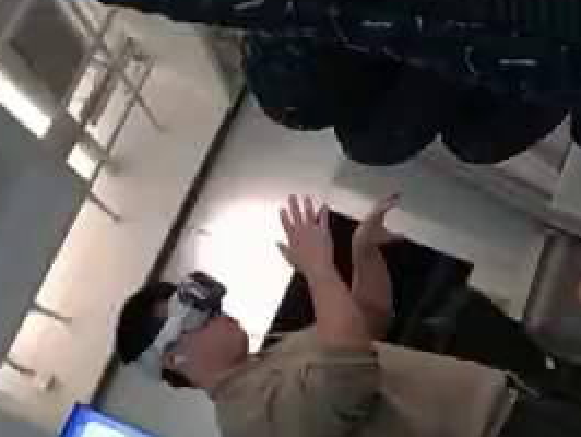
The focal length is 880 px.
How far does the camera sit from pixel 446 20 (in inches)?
3.04

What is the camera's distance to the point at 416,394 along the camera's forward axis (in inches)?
54.04

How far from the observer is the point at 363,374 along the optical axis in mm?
1296

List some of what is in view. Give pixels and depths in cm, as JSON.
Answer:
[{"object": "person", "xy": [341, 400], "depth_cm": 129.5}]

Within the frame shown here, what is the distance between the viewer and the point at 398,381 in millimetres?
1391

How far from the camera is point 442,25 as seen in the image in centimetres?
7.7

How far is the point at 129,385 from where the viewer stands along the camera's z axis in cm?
390.0

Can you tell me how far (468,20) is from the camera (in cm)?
7.6
